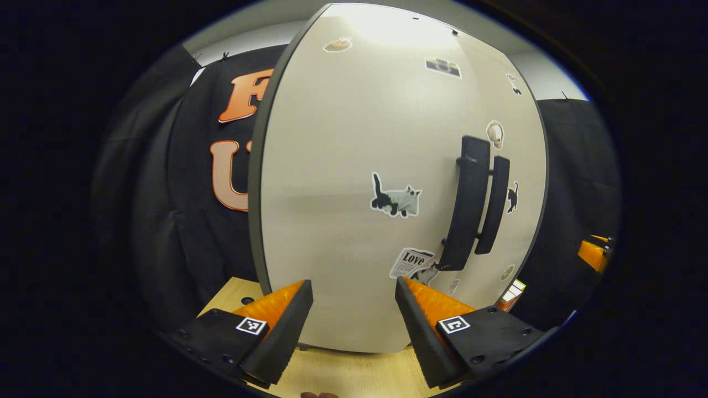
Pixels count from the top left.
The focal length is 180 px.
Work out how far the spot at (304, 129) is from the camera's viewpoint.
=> 7in
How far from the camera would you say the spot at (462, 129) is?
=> 7in
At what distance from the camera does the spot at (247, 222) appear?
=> 24in
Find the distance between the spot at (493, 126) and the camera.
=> 7in
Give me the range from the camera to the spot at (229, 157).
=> 22in
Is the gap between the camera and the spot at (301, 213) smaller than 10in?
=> Yes
